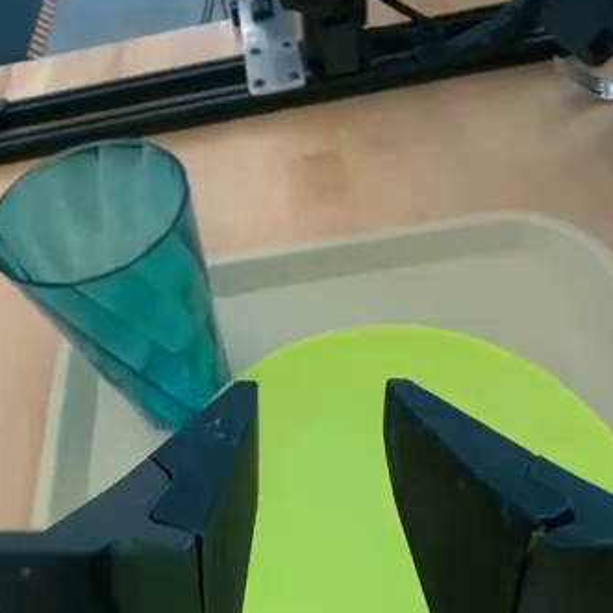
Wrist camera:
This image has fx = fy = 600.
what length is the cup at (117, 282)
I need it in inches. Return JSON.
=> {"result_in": 5.4}
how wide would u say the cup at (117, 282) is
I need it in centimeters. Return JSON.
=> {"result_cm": 7.9}
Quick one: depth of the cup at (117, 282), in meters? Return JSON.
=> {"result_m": 0.242}
